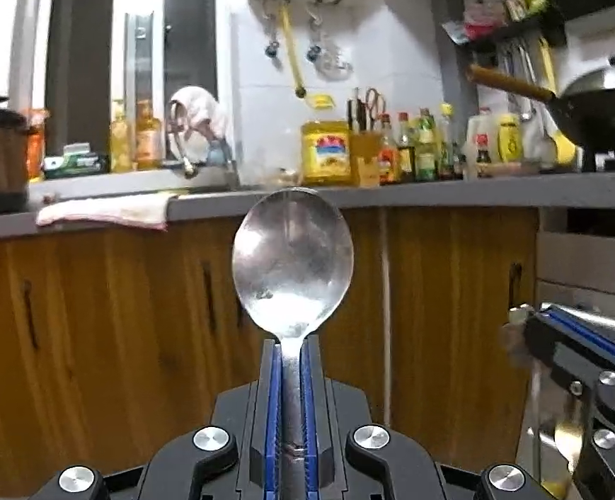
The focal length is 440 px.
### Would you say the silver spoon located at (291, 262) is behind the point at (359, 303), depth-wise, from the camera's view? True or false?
false

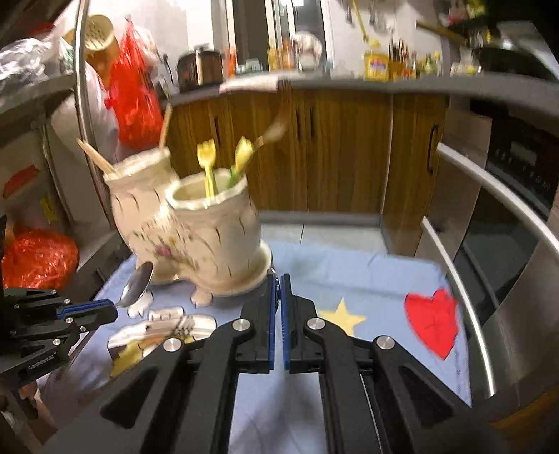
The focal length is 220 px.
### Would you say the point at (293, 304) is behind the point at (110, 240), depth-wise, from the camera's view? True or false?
false

